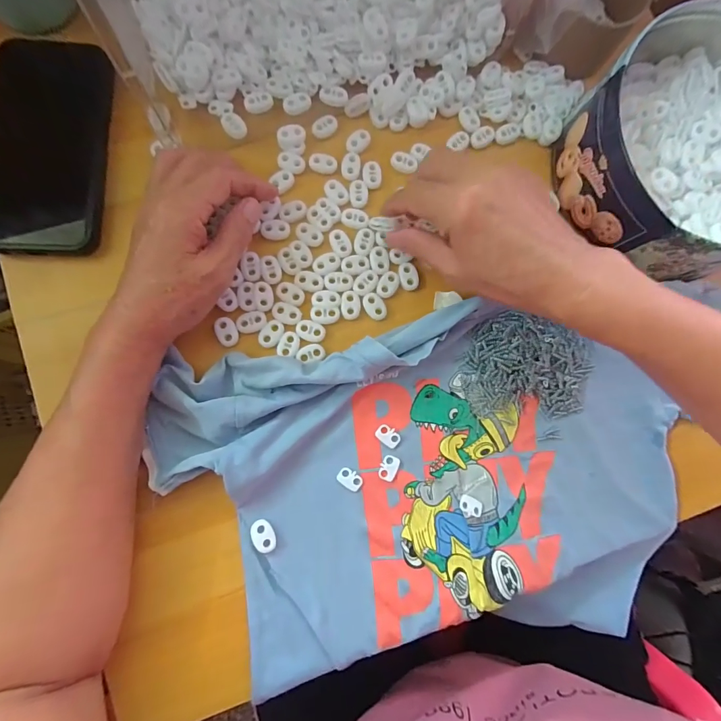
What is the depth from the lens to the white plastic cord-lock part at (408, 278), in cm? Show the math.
Opposite edges: (408, 262), (408, 291)
Actual size across the line of sight ≈ 2.3 cm
Apparent size = 291 - 262 = 29 px
Focal length ≈ 390 px
Distance from the camera = focal length · actual size / apparent size = 390 · 2.3 / 29 = 30.9 cm
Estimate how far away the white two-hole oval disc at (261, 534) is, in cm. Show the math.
Opposite edges: (263, 519), (263, 554)
Actual size across the line of sight ≈ 2.5 cm
Apparent size = 554 - 519 = 35 px
Distance from the camera = focal length · actual size / apparent size = 390 · 2.5 / 35 = 27.9 cm
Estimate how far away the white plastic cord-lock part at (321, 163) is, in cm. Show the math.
Opposite edges: (308, 163), (337, 163)
Actual size across the line of sight ≈ 2.4 cm
Apparent size = 337 - 308 = 29 px
Distance from the camera = focal length · actual size / apparent size = 390 · 2.4 / 29 = 32.3 cm
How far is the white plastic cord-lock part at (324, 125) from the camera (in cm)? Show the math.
Opposite edges: (311, 127), (338, 127)
Actual size across the line of sight ≈ 2.2 cm
Apparent size = 338 - 311 = 27 px
Distance from the camera = focal length · actual size / apparent size = 390 · 2.2 / 27 = 31.8 cm
